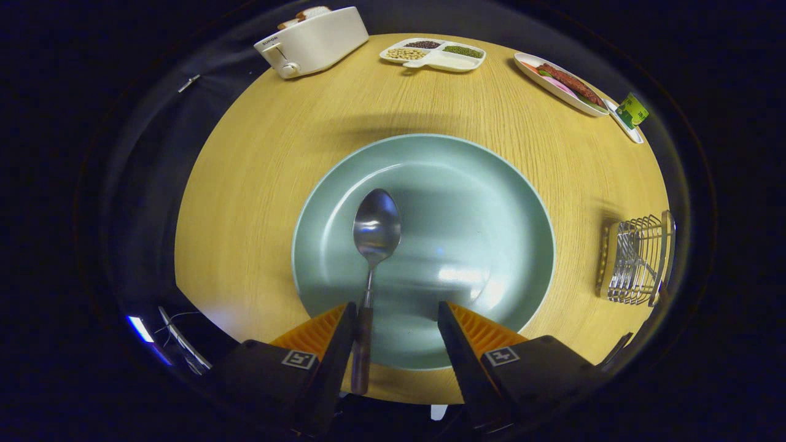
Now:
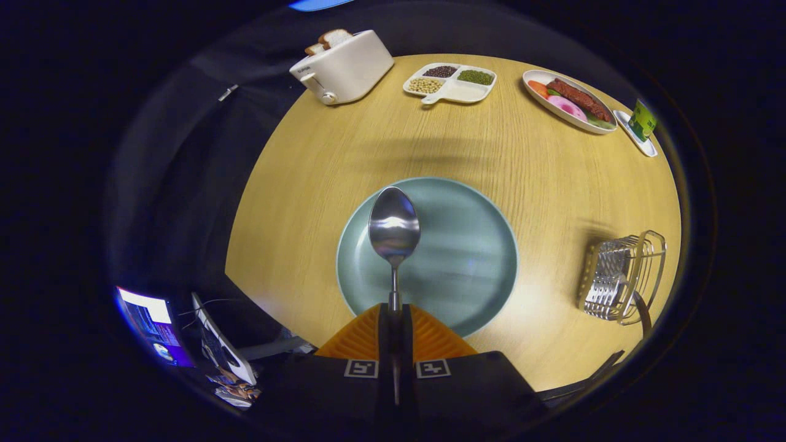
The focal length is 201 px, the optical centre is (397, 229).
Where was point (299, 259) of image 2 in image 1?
[247, 266]
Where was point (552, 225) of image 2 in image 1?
[569, 204]
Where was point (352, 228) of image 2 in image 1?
[314, 215]
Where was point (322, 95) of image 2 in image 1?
[282, 67]
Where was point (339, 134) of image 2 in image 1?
[297, 104]
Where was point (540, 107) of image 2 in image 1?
[534, 84]
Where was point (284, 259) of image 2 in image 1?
[229, 267]
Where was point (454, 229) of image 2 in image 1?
[463, 211]
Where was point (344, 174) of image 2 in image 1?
[301, 147]
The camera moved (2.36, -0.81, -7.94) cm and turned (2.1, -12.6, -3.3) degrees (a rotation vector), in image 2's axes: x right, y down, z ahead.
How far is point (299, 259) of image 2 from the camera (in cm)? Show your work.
Same point in image 1: (247, 266)
Lens distortion: too large to triangulate
Depth by eye ≈ 29.7 cm
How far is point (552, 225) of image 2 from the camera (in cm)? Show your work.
Same point in image 1: (569, 204)
Lens distortion: too large to triangulate
Depth by eye ≈ 18.7 cm
